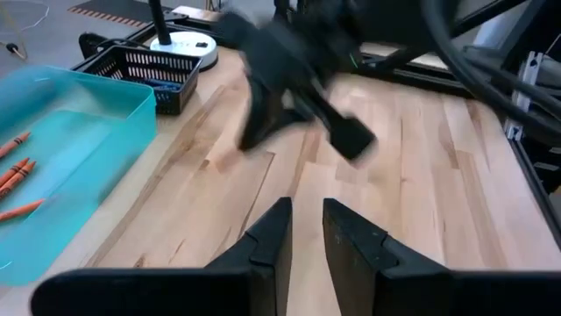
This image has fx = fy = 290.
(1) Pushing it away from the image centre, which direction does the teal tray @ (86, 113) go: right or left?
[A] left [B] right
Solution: [A] left
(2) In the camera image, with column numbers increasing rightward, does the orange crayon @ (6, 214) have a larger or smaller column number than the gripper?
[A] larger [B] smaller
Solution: [B] smaller
